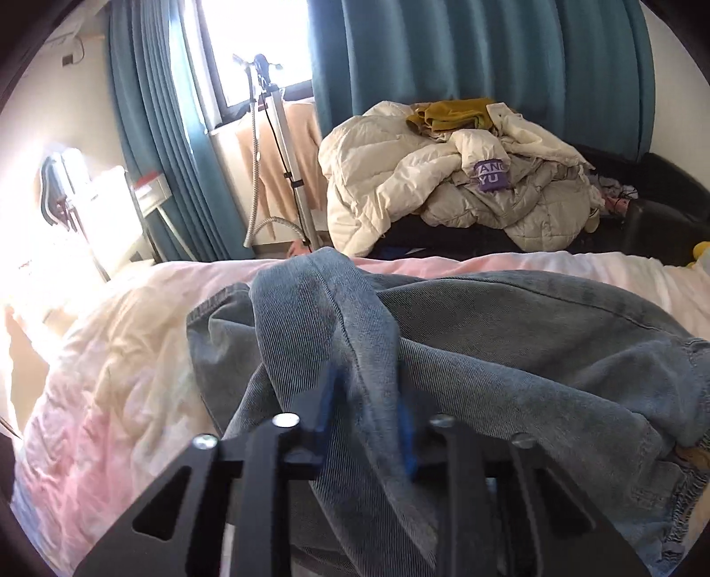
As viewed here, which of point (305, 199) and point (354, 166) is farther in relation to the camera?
point (305, 199)

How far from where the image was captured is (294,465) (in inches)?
2.44

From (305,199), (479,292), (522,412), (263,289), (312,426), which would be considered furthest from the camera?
(305,199)

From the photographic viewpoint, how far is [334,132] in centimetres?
76.2

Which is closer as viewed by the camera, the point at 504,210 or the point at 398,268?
the point at 398,268

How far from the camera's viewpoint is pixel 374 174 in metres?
0.711

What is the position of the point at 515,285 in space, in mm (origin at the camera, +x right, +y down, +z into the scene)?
(112, -9, 174)

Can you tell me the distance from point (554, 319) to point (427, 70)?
3.712 feet

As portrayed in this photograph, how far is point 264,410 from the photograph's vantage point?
4.61 inches

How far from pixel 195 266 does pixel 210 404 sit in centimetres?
23.7

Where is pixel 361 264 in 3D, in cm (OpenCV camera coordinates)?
(0.1, -4.2, 34.0)

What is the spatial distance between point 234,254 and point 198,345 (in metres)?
1.460

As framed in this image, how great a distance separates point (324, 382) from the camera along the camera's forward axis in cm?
9.4

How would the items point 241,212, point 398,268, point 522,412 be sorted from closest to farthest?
point 522,412 < point 398,268 < point 241,212

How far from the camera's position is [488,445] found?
6.7 cm

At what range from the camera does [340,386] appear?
10.5 centimetres

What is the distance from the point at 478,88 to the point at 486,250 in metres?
0.750

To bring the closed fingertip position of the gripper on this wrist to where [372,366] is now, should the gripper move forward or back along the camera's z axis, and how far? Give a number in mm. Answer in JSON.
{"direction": "back", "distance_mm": 27}

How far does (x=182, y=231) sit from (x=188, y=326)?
1.543m

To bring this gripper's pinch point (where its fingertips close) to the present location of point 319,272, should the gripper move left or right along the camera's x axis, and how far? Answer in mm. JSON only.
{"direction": "left", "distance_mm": 25}

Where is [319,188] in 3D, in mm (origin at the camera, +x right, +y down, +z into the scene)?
(-188, -493, 1152)

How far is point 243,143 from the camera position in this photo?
102.2cm

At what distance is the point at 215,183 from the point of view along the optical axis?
1250 mm

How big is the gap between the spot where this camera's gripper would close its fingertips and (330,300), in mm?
39

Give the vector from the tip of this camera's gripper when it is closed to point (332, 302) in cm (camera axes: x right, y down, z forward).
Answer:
(-1.5, -3.4, 0.2)

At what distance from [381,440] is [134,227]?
1345 millimetres
